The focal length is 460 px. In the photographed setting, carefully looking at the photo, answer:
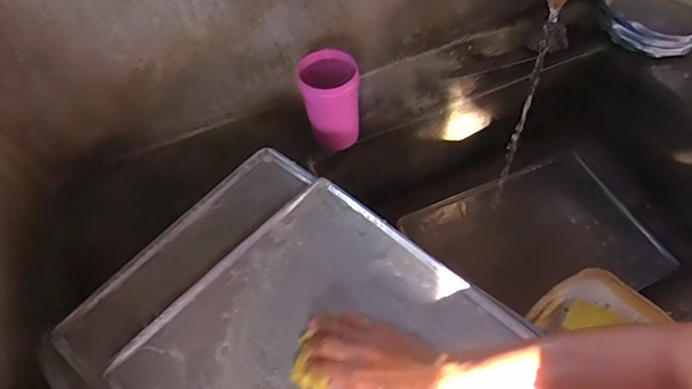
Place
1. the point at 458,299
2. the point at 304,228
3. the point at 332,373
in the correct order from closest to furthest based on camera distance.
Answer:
the point at 332,373 < the point at 458,299 < the point at 304,228

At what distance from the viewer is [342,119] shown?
722 millimetres

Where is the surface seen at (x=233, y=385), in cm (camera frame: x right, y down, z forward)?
(-11.4, 19.6, 48.8)

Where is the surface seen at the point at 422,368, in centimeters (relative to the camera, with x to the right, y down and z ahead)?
(7.3, 16.5, 43.0)

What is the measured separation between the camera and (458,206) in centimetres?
91.5

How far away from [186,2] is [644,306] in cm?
69.9

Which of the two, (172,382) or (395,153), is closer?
(172,382)

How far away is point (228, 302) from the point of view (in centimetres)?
53.7

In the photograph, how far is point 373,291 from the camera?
52.3 cm

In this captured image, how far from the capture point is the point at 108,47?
2.113ft

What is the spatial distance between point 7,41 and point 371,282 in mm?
515

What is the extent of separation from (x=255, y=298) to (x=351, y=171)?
1.086ft

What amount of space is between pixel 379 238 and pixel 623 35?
64.0 centimetres

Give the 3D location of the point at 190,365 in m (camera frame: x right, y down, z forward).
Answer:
(-0.161, 0.180, 0.502)

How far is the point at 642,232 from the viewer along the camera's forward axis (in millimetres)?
860

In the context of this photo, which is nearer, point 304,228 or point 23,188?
point 304,228

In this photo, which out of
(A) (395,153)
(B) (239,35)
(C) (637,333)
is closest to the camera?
(C) (637,333)

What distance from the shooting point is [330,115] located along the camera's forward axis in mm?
712

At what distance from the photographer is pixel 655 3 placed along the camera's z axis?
2.798 feet

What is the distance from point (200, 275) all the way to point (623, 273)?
747 mm

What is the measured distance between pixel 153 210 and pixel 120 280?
205 millimetres

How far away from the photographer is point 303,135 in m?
0.82

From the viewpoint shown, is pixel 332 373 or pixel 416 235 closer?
pixel 332 373
